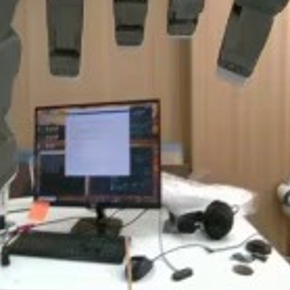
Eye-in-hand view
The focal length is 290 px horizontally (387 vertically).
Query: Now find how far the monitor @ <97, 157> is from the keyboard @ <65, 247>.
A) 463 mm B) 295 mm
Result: B
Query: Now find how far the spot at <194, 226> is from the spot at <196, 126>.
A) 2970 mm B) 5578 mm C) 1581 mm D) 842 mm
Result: C
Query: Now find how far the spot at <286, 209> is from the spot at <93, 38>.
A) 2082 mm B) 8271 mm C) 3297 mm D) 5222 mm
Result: A
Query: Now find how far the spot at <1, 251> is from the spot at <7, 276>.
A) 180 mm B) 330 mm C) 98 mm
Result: C
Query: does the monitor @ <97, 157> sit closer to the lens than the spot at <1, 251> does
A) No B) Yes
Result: A
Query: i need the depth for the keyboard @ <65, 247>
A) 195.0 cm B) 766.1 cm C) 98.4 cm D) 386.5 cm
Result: C
